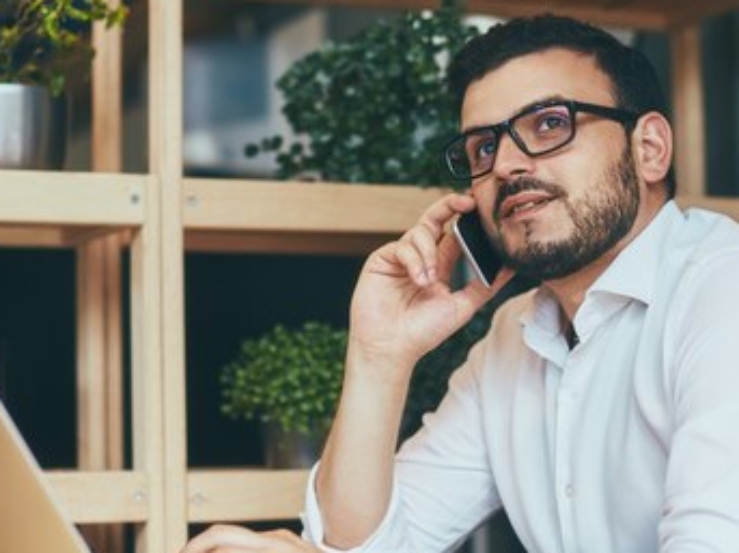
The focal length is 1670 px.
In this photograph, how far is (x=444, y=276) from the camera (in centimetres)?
201

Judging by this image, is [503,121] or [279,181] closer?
[503,121]

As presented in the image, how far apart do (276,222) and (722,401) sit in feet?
2.87

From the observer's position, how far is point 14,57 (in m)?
2.42

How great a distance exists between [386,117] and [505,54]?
484 mm

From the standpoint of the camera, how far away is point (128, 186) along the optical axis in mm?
2130

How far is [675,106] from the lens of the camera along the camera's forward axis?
2.74 metres

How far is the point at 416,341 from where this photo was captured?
1.91 metres

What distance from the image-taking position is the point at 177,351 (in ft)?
7.02

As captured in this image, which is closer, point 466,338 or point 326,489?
point 326,489

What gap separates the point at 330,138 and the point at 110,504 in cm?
61

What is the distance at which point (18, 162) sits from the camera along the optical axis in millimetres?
2138

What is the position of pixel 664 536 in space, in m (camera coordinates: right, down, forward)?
(0.26, 0.23, 1.44)

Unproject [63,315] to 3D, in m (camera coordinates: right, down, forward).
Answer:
(-0.46, 0.06, 2.51)

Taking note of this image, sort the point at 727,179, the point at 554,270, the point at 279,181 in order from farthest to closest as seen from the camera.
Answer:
the point at 727,179 → the point at 279,181 → the point at 554,270

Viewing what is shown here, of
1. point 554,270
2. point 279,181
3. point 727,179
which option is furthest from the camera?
point 727,179

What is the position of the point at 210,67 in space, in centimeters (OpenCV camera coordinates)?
(-34, -44, 355)

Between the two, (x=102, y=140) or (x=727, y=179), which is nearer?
(x=102, y=140)

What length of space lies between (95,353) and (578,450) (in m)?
0.81

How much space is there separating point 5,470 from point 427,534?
766 millimetres

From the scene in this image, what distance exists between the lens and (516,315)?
2045 mm

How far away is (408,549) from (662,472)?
0.34 meters

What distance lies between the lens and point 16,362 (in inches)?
98.0
